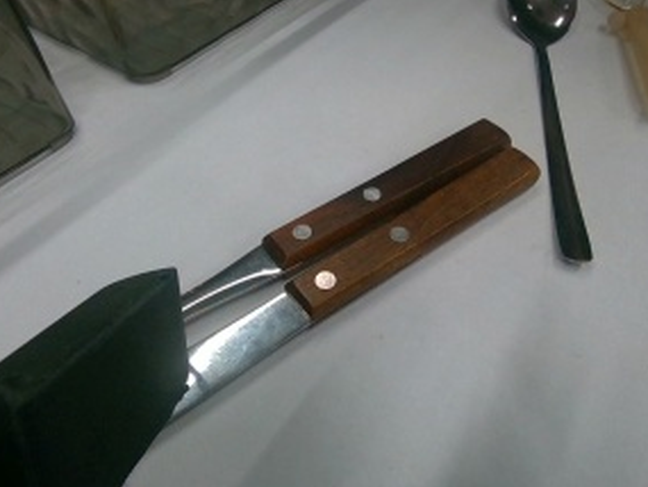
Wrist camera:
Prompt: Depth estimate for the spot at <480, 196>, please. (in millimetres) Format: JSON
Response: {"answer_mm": 159}

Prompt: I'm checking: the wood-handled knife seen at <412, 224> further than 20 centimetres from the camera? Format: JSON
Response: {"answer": false}

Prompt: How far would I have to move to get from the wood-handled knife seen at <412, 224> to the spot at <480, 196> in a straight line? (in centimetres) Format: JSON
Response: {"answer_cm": 2.7}

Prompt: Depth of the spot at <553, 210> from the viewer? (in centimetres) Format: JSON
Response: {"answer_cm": 16.7}

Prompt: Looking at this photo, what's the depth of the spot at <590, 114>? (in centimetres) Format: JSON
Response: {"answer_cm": 19.9}

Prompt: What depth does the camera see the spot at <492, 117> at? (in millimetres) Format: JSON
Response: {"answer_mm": 198}

